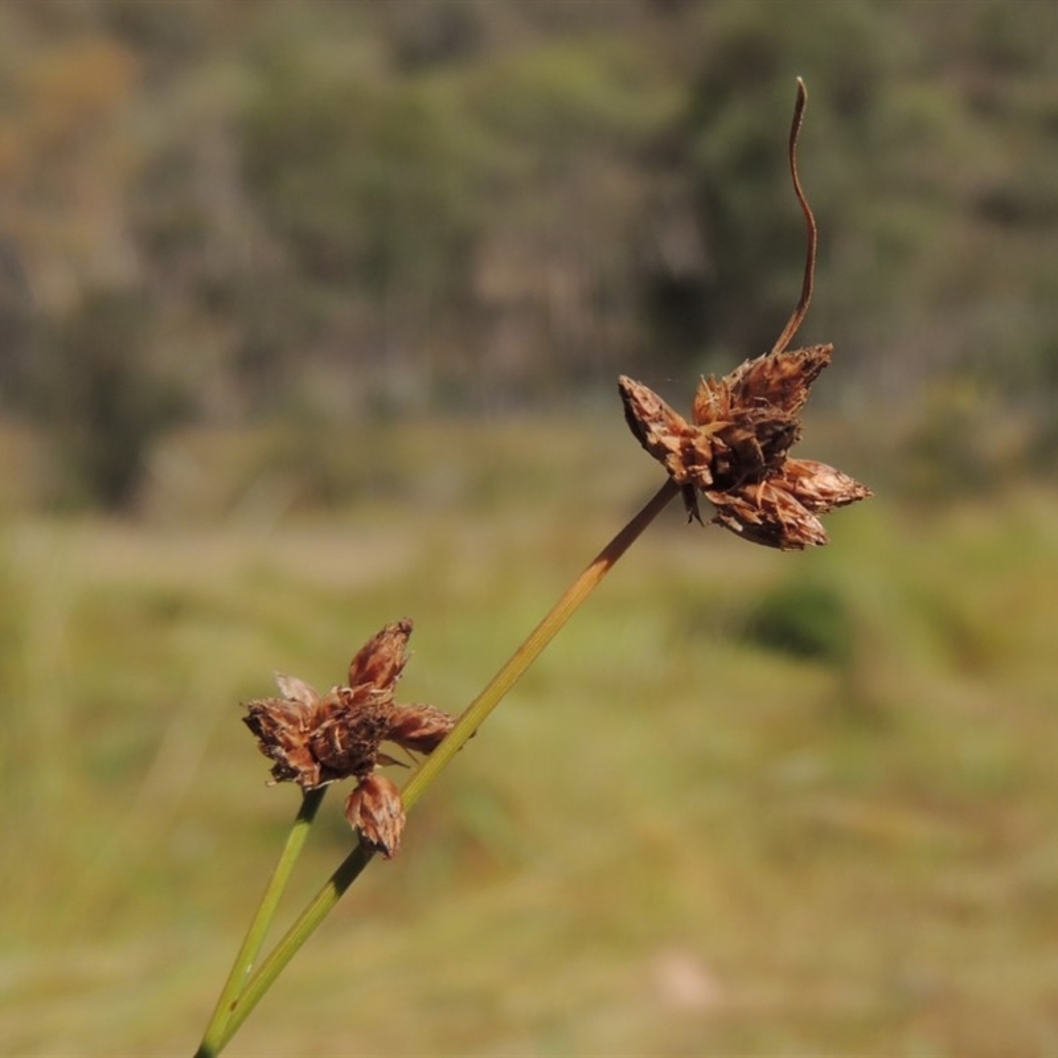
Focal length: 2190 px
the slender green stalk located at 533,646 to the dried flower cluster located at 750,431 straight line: 0.031m.
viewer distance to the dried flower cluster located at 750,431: 0.169m.
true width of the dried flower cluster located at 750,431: 0.019m.
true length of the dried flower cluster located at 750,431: 0.035m.
